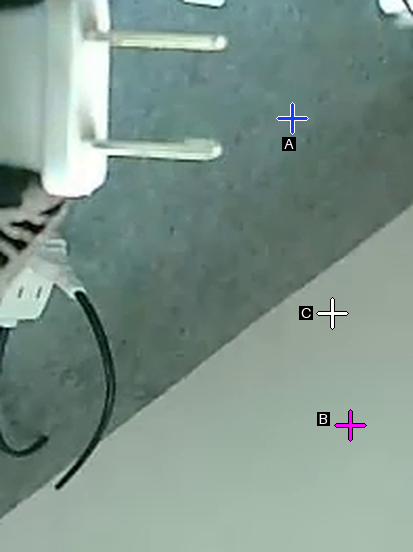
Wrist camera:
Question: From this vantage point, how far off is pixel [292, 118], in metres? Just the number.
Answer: 0.595

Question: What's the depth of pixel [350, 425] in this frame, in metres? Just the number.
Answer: 0.607

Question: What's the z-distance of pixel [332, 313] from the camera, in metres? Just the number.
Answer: 0.676

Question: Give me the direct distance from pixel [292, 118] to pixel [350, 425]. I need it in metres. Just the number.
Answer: 0.195

